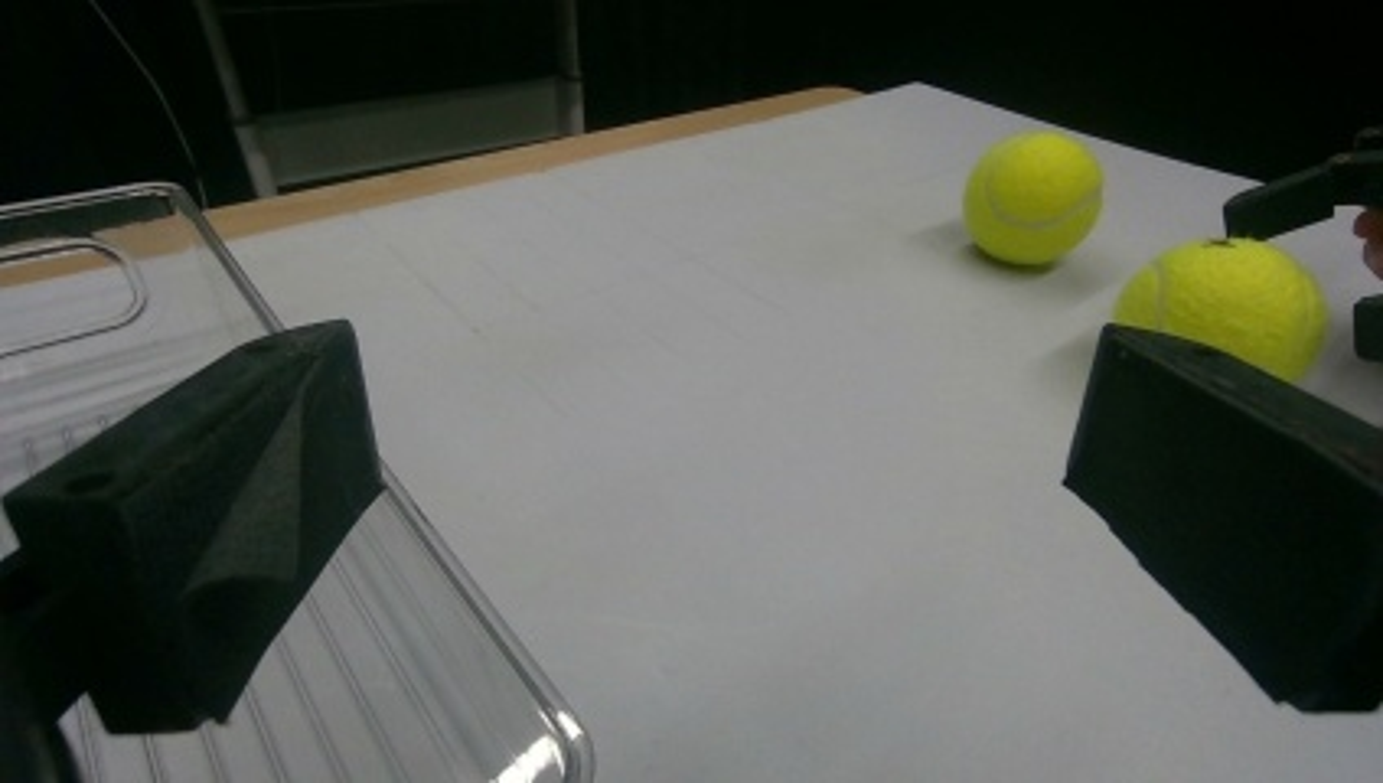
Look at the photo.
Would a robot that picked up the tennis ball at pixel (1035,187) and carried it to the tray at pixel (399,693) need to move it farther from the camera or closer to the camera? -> closer
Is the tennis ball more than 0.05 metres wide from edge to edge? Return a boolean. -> true
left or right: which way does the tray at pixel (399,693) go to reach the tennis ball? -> right
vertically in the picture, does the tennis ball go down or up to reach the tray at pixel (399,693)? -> down
